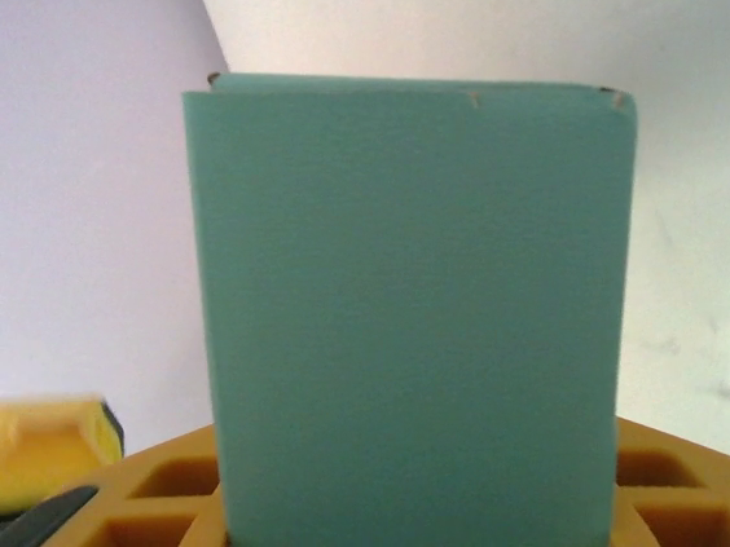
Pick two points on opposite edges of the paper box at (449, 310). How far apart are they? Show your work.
Physical span ≈ 4.4 cm
Edge pixels: (203, 310), (621, 310)
Span in the image = 621 − 203 = 418 px
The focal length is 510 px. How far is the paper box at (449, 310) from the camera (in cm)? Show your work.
Distance from the camera = focal length × physical span ÷ span in the image = 510 × 4.4 ÷ 418 = 5.4 cm
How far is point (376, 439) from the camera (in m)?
0.055
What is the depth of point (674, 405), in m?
0.202
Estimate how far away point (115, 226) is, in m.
0.639
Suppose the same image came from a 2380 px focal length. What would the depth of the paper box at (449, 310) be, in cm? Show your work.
Distance from the camera = focal length × physical span ÷ span in the image = 2380 × 4.4 ÷ 418 = 25.1 cm
